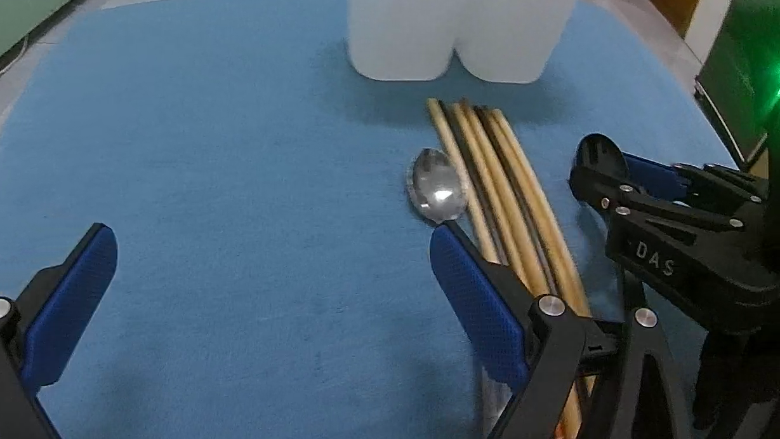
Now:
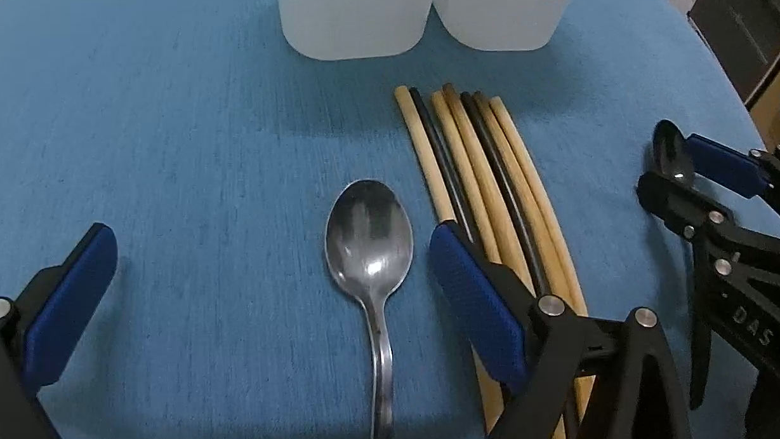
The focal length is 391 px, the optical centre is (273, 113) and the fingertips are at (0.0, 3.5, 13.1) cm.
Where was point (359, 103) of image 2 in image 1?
[403, 110]
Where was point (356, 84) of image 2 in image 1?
[401, 98]
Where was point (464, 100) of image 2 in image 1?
[476, 110]
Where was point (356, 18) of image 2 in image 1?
[405, 50]
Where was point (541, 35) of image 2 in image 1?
[533, 73]
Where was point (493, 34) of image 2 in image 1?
[498, 70]
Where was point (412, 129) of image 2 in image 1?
[440, 127]
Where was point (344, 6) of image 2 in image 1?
[398, 41]
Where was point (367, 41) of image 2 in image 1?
[411, 69]
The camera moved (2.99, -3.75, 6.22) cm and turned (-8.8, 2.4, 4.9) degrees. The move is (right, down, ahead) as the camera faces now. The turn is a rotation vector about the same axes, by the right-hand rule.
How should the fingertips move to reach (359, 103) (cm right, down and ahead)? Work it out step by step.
Match in image 1: (403, 110)
Lens distortion: small
With the camera's turn undone = (403, 110) rotated by (8.8, -2.4, -4.9) degrees = (384, 39)
Shift in y = 39 - 103 = -64 px
Pixels from centre = 39 - 113 = -74 px
Depth = (focal length · move down - pixels from centre · move ahead) / shift = (391 · (-3.75) - (-74) · 6.22) / (-64) = (-1466.25 - (-460.28)) / (-64) = -1005.97 / (-64) = 15.7 cm
Right of the camera = (x - centre x) · depth / focal length = (359 - 273) · 15.7 / 391 = 3.5 cm
Down from the camera = (y - centre y) · depth / focal length = (103 - 113) · 15.7 / 391 = -0.4 cm
From the fingertips = (right, down, depth) - fingertips = (3.5, -0.4, 15.7) - (0.0, 3.5, 13.1) = (3.5, -3.9, 2.6) cm
Between the fingers? no
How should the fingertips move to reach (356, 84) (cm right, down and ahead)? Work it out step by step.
Match in image 1: (401, 98)
Lens distortion: small
With the camera's turn undone = (401, 98) rotated by (8.8, -2.4, -4.9) degrees = (381, 27)
Shift in y = 27 - 84 = -57 px
Pixels from centre = 27 - 113 = -86 px
Depth = (focal length · move down - pixels from centre · move ahead) / shift = (391 · (-3.75) - (-86) · 6.22) / (-57) = (-1466.25 - (-534.92)) / (-57) = -931.33 / (-57) = 16.3 cm
Right of the camera = (x - centre x) · depth / focal length = (356 - 273) · 16.3 / 391 = 3.5 cm
Down from the camera = (y - centre y) · depth / focal length = (84 - 113) · 16.3 / 391 = -1.2 cm
From the fingertips = (right, down, depth) - fingertips = (3.5, -1.2, 16.3) - (0.0, 3.5, 13.1) = (3.5, -4.7, 3.2) cm
Between the fingers? no
